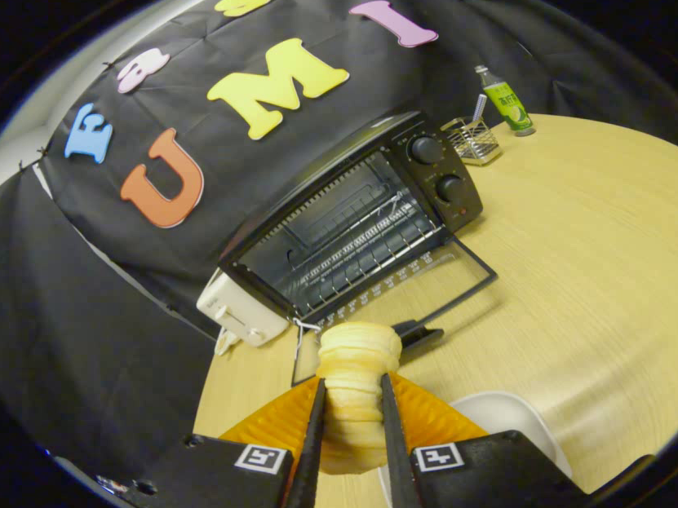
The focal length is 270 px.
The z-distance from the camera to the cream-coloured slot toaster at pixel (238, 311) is 43.4 centimetres.
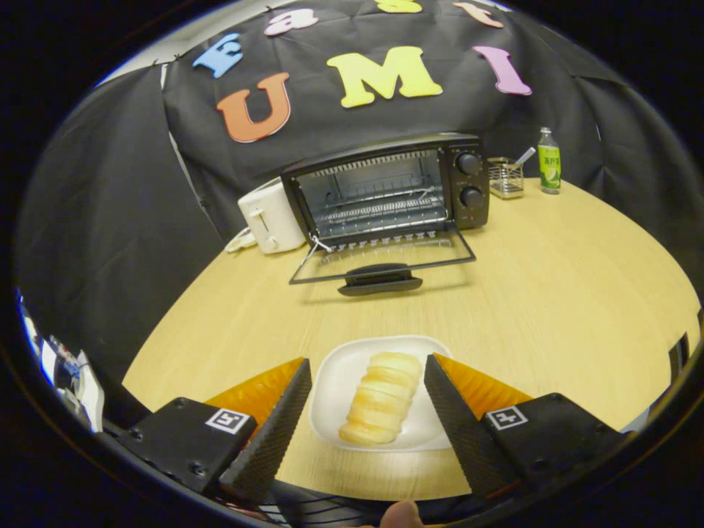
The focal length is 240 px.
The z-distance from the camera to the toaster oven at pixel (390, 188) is 55.9 centimetres.
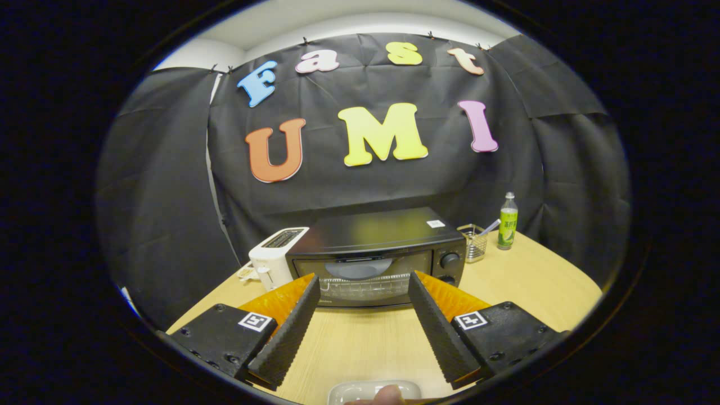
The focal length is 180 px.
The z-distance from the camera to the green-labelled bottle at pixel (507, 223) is 43.3 centimetres.
